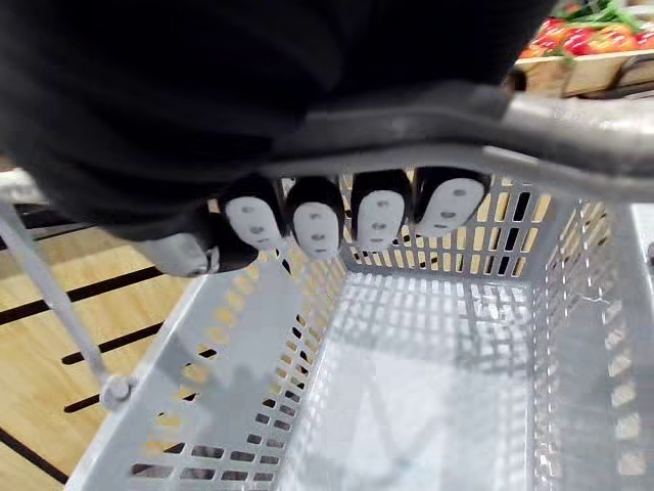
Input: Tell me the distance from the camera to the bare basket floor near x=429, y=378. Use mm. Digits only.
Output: 313
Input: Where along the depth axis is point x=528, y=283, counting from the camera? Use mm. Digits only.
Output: 328
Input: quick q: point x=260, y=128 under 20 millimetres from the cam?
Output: nope
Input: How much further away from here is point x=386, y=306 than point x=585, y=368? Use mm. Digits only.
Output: 173
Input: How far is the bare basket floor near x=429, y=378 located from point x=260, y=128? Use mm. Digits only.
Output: 320
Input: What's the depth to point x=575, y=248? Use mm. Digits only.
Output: 227
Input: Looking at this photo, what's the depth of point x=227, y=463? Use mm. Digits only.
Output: 229
